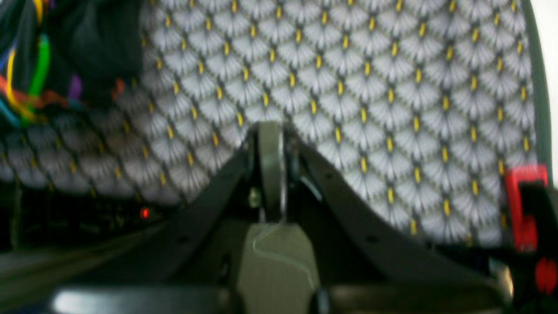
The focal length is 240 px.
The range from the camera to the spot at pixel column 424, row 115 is 18 cm.
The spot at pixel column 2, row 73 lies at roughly 16 cm from the camera.
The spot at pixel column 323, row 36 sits 19 cm from the camera.
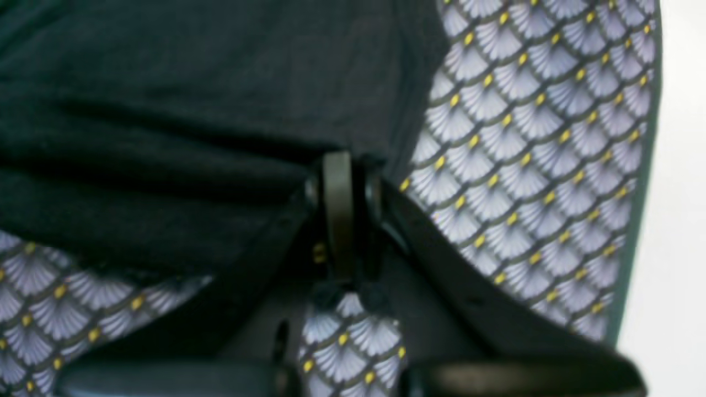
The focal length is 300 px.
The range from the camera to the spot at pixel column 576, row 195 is 20 cm.
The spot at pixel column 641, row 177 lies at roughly 21 cm from the camera.
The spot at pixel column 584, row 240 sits 21 cm from the camera.
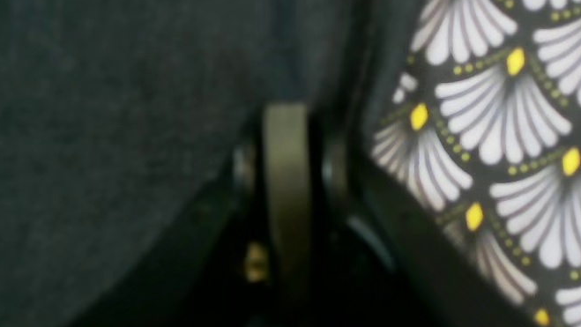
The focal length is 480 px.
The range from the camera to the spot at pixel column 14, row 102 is 12 cm.
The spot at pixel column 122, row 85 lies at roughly 11 cm from the camera.
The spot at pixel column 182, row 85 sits 11 cm from the camera.
